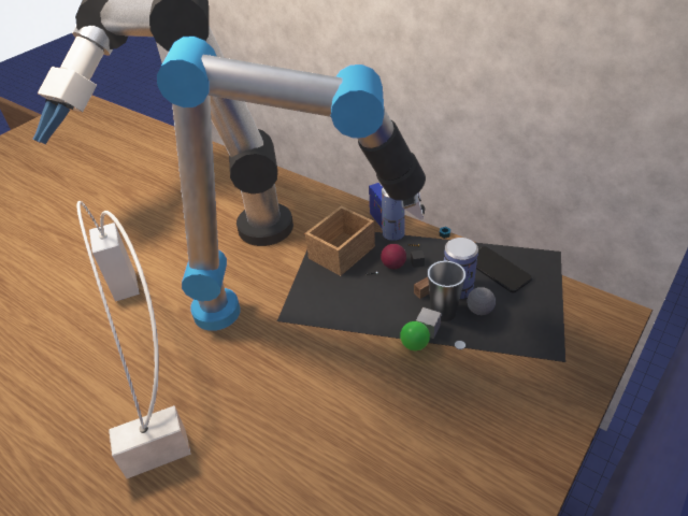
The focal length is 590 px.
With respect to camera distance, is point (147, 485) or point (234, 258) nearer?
point (147, 485)

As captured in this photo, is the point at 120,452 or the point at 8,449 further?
the point at 8,449

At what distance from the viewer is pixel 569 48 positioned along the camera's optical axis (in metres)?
1.334

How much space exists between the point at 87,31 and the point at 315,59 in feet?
2.531

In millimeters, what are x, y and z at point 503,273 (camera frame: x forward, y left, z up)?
(1279, -347, -34)

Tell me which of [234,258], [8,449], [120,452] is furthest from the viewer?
[234,258]

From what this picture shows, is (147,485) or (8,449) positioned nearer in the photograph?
(147,485)

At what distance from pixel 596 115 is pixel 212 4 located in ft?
4.184

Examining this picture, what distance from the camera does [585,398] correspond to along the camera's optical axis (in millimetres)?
1048

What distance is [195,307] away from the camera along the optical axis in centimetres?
122.5

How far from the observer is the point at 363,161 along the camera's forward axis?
1.950 m

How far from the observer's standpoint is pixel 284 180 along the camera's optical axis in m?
1.610

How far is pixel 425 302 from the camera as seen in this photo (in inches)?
48.88

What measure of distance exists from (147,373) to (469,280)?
2.186 feet

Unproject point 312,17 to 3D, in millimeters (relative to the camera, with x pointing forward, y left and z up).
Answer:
(1727, 93, 705)

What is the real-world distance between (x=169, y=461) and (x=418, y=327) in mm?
503

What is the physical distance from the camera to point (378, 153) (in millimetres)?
899

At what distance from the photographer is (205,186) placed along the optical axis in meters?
1.005

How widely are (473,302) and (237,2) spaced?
1.288 meters

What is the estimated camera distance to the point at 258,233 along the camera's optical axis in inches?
54.77

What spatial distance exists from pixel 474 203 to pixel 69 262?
1122mm

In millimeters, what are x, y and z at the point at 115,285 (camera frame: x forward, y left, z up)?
(1274, 493, -59)

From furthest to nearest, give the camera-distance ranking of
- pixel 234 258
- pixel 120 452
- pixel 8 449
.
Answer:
pixel 234 258, pixel 8 449, pixel 120 452
